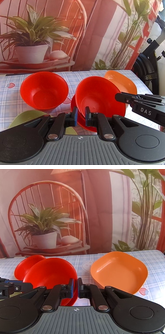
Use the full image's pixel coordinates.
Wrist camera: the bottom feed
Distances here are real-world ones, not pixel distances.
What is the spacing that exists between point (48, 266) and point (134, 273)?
236mm

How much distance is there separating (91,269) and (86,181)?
1.075 feet

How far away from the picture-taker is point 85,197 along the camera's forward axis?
1.117ft

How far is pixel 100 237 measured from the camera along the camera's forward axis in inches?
17.94

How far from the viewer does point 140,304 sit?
0.172 feet

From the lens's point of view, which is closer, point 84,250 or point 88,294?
point 88,294

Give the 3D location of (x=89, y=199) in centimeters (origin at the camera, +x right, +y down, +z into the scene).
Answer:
(3.1, -21.3, 34.5)

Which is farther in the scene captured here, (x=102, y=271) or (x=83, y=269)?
(x=83, y=269)

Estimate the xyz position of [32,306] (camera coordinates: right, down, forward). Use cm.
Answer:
(-3.3, 3.7, 4.9)

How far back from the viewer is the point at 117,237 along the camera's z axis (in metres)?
0.444

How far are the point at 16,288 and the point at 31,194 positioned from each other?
38.6 centimetres

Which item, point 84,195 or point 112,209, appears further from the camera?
point 112,209

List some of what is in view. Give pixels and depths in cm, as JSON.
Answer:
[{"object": "orange plate", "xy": [119, 271], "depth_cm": 26.4}]

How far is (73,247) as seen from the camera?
1.594ft

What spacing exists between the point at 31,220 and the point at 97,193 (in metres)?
0.324

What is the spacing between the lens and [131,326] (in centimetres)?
3.4

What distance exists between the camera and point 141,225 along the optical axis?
387 mm

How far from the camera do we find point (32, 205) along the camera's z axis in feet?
1.146
